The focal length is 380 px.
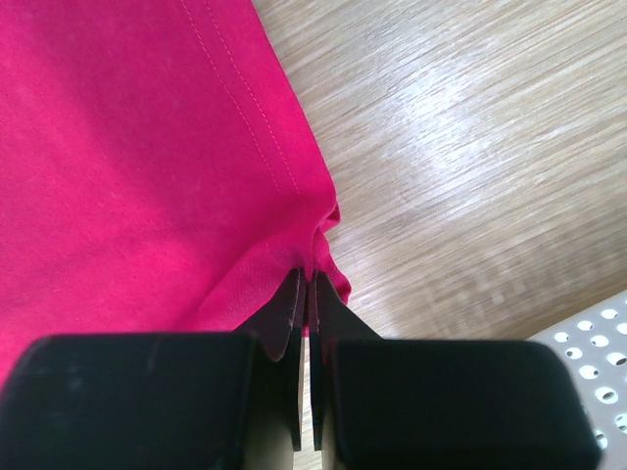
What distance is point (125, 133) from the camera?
0.142 meters

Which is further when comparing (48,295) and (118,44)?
(48,295)

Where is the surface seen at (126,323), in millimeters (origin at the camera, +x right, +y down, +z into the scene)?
(-88, 42, 178)

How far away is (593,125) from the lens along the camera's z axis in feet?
0.494

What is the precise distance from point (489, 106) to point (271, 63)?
83mm

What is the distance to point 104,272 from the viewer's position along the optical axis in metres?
0.166

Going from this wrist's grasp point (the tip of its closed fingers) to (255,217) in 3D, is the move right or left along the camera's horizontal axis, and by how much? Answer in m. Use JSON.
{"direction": "left", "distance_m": 0.022}

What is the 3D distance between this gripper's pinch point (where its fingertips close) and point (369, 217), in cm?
3.9

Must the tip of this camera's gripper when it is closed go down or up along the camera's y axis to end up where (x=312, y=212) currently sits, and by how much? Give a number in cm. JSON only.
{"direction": "up", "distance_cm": 2.7}

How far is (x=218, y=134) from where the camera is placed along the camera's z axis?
14.3 centimetres

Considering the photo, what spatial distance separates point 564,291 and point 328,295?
136mm

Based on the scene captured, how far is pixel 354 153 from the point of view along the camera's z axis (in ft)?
0.496

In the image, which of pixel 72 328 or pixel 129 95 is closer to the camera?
pixel 129 95

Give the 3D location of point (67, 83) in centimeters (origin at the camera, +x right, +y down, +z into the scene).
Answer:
(-8.7, -5.3, 13.3)

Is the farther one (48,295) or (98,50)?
(48,295)

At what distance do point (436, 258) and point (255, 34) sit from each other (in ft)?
0.385

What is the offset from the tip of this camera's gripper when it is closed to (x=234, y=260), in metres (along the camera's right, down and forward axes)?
(-0.032, -0.007, 0.015)

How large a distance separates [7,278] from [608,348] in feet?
0.833

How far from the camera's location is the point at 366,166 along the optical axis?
0.504ft

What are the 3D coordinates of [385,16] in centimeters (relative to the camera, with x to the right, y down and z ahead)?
(2.4, -7.6, 13.1)

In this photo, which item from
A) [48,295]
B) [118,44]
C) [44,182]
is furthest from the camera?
[48,295]

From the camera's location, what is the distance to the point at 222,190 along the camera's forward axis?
152 mm

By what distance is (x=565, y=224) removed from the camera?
168 mm

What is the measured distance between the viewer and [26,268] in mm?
164

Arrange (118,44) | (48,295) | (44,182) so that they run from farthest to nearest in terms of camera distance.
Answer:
(48,295)
(44,182)
(118,44)

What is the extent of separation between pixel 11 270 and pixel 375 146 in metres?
0.164

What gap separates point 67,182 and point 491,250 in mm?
180
